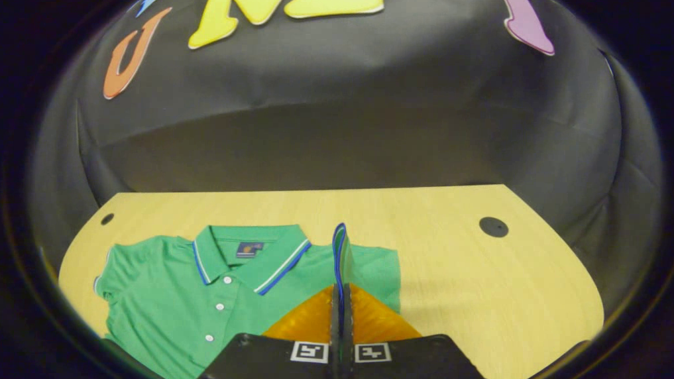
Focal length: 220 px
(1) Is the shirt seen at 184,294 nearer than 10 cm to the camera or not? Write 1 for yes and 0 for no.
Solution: 0
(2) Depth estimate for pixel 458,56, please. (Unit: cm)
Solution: Its depth is about 21.8 cm.
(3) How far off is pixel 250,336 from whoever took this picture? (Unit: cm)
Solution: 6.0 cm, roughly.
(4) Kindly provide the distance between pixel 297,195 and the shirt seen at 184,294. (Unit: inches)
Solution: That's roughly 10.6 in.
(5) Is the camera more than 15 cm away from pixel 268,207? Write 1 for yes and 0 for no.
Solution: 1
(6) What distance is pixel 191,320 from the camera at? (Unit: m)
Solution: It's about 0.144 m away.
